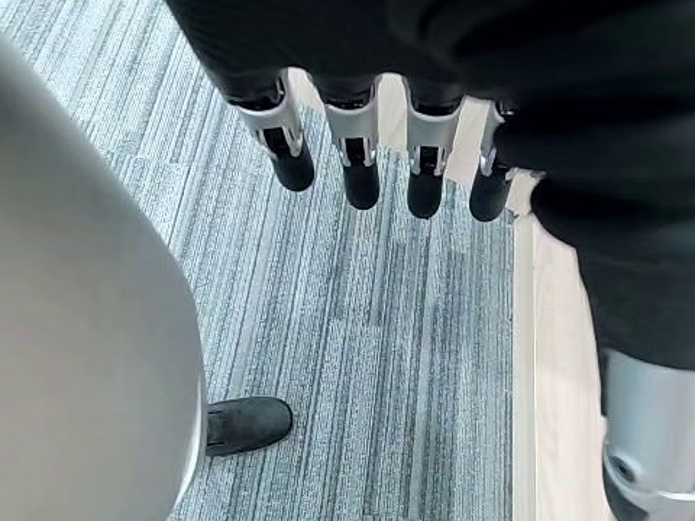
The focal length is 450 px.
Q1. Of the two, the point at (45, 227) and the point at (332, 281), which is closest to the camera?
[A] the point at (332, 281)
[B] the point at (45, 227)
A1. [B] the point at (45, 227)

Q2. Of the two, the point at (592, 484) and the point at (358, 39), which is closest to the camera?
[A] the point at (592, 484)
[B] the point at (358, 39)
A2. [B] the point at (358, 39)

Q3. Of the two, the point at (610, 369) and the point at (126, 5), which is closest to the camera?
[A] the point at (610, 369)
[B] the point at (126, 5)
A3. [A] the point at (610, 369)

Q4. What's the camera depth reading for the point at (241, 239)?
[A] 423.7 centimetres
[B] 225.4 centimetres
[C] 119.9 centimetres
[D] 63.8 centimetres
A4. [D] 63.8 centimetres

